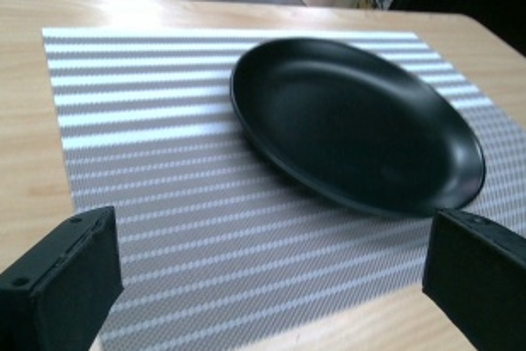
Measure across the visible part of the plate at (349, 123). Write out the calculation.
Real size ~ 20.5 cm
Edge pixels: (236, 68), (479, 190)
Apparent size = sqrt((479 - 236)**2 + (190 - 68)**2) = 272 px
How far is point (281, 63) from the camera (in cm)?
33.3
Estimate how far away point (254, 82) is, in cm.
30.3
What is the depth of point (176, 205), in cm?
23.3
